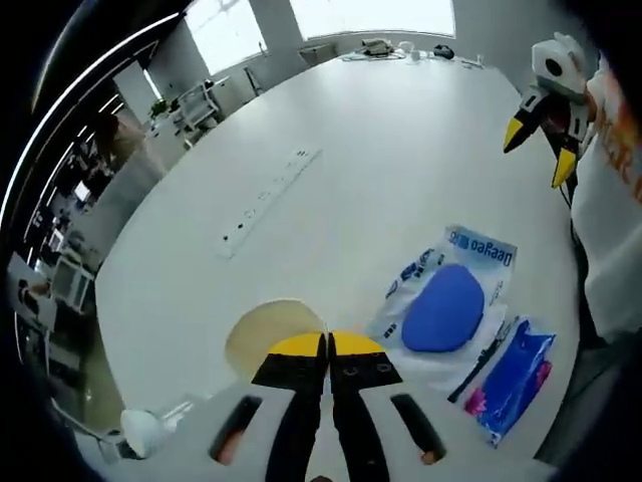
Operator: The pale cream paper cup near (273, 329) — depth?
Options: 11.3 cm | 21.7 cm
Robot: 11.3 cm
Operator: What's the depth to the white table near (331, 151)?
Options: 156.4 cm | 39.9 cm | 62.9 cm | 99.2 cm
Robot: 39.9 cm
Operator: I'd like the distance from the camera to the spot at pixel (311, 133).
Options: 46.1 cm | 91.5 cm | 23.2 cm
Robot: 46.1 cm
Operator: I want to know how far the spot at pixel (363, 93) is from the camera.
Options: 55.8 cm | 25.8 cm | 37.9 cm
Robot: 55.8 cm
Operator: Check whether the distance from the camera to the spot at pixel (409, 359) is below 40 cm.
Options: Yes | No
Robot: Yes
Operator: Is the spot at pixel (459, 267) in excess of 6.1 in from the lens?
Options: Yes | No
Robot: Yes
